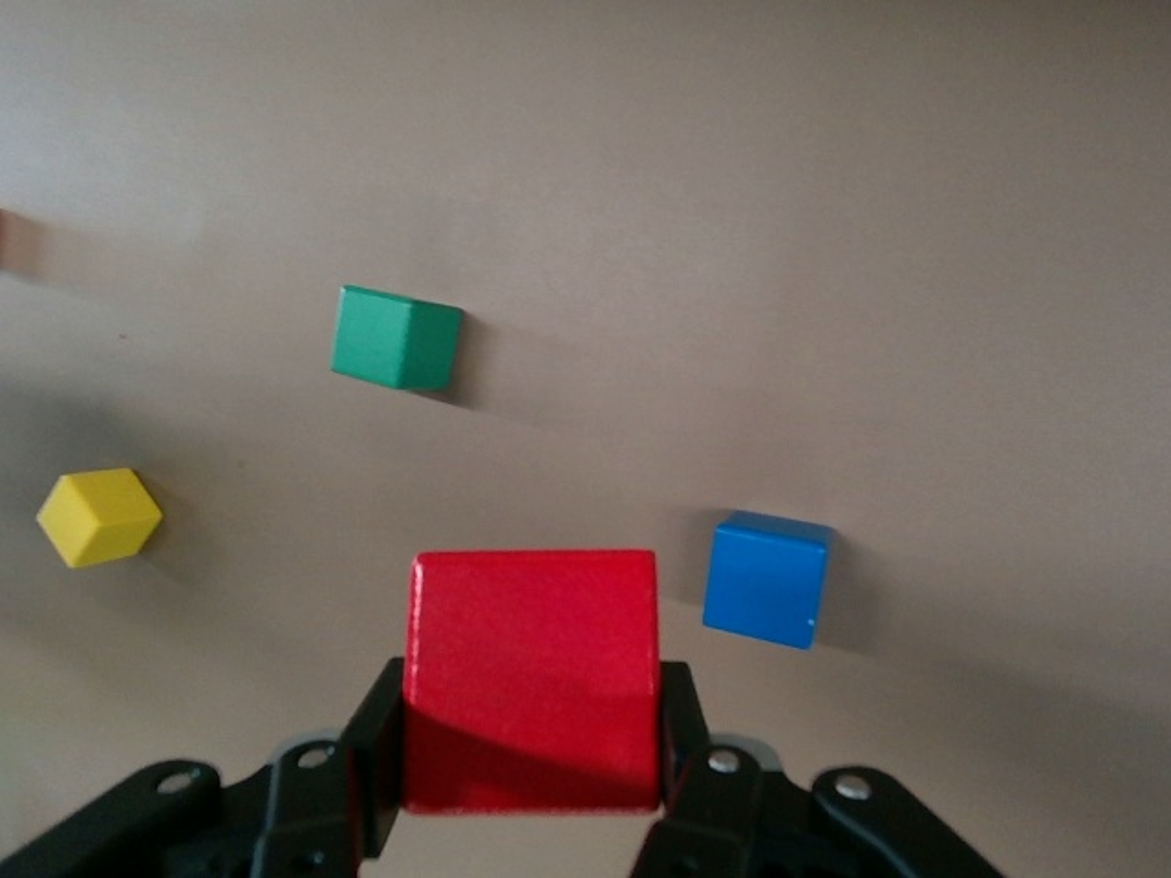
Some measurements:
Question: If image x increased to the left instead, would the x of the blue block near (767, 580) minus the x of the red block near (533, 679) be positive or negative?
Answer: Negative

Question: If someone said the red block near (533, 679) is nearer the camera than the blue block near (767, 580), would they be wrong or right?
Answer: Right

